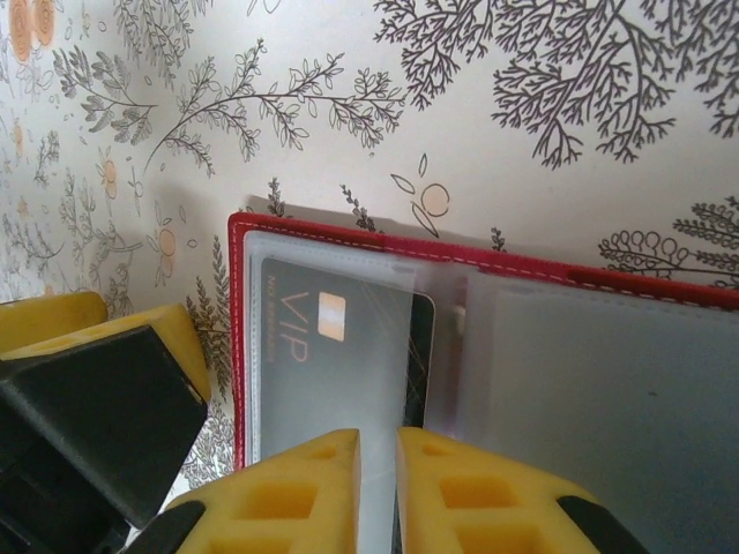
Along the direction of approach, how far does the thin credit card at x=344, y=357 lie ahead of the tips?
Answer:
Approx. 3.0 centimeters.
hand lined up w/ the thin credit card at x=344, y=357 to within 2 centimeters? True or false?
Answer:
True
